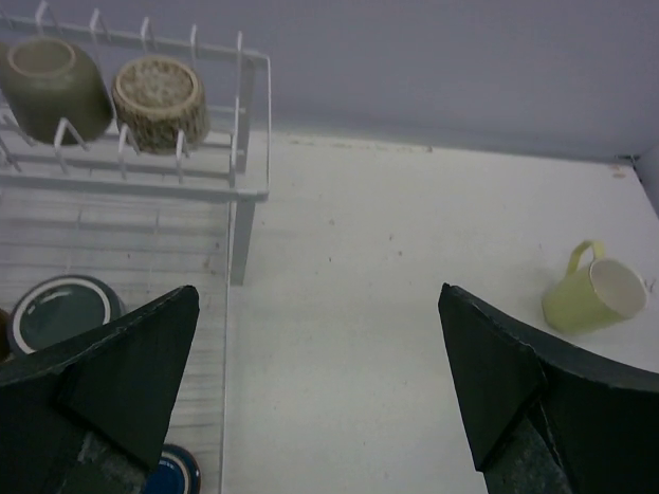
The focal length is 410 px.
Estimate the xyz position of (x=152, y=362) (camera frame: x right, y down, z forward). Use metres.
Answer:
(-0.049, 0.032, 0.114)

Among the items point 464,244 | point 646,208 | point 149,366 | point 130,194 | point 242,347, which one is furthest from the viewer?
point 646,208

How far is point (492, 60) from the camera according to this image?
1.982ft

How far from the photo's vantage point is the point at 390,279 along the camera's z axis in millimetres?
576

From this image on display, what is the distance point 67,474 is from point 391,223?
1.858 ft

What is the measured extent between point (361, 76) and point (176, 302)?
1.848ft

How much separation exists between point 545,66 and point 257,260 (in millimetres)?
522

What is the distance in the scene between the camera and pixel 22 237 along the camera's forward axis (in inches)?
19.61

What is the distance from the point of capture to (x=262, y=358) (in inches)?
19.34

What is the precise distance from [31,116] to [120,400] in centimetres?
28.1

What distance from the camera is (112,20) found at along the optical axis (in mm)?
513

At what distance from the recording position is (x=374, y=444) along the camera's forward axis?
46.9 centimetres

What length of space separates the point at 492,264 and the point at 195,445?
0.470 metres

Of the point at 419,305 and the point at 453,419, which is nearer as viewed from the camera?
the point at 453,419

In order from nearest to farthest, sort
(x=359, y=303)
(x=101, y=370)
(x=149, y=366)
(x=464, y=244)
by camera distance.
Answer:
(x=101, y=370) → (x=149, y=366) → (x=359, y=303) → (x=464, y=244)

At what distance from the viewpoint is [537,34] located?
56.8cm

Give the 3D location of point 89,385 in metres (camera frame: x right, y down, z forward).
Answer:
(-0.049, 0.028, 0.084)

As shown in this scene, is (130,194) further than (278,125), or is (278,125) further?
(278,125)

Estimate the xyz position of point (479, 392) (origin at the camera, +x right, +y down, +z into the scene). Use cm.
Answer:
(4.1, 4.0, 11.0)

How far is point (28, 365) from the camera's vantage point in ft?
0.268

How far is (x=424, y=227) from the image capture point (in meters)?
0.630

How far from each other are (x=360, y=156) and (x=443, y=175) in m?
0.146

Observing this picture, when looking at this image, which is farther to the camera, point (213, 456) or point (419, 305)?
point (419, 305)
